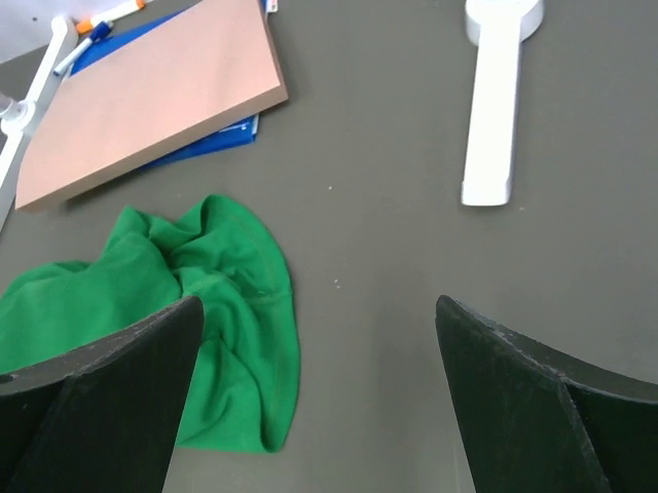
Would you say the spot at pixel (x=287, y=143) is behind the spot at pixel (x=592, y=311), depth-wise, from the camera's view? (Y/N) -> Y
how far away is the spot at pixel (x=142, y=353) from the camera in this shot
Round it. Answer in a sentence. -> The picture puts the spot at pixel (x=142, y=353) at a depth of 10cm.
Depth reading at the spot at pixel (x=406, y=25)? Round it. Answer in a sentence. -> The distance from the camera to the spot at pixel (x=406, y=25) is 39cm.
